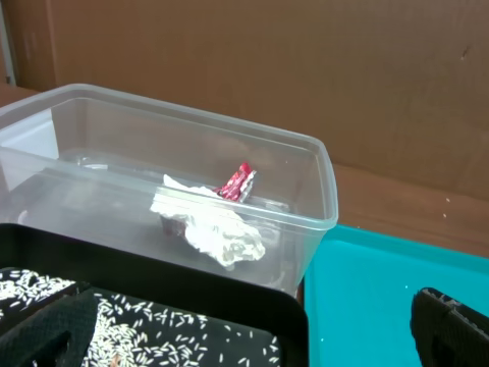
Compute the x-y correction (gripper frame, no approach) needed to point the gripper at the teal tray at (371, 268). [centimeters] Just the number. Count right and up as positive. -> (+13.3, -18.1)
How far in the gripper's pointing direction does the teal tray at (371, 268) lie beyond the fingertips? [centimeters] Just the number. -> 22.7
